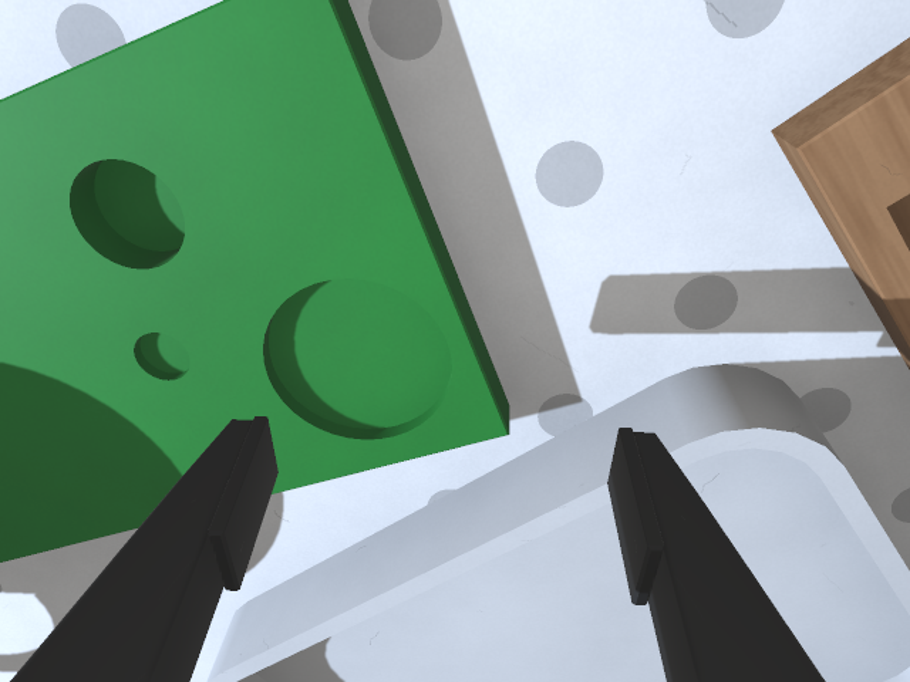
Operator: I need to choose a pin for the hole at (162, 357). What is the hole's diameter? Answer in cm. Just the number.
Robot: 1.3
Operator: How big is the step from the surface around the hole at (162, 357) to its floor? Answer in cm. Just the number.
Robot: 0.3
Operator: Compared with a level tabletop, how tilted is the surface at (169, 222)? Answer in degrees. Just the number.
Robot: 0
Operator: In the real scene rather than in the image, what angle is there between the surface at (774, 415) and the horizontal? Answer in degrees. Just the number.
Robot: 90
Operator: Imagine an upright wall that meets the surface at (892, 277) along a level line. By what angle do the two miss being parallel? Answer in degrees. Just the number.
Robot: 90
